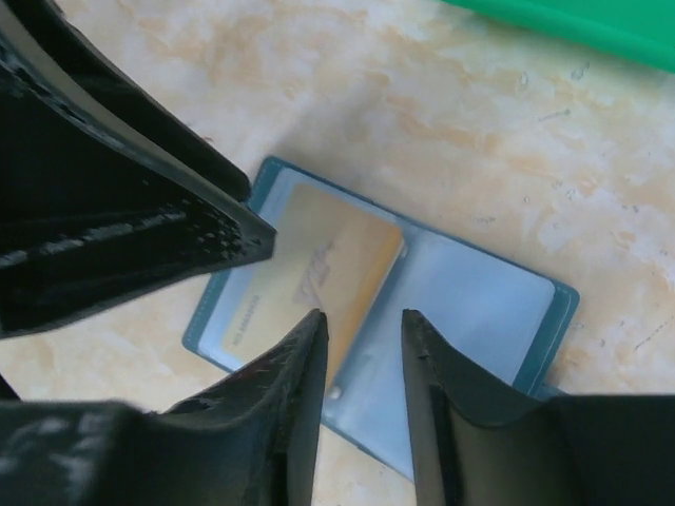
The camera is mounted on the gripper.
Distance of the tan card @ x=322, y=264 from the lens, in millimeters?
Around 209 mm.
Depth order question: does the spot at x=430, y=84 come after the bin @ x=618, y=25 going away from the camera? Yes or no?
Yes.
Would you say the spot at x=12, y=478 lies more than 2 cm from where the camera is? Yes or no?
Yes.
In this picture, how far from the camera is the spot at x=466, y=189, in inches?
Around 8.2 in.
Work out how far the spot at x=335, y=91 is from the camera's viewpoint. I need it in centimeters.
Around 22.8 cm.
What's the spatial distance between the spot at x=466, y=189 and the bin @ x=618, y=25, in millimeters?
Around 87 mm.
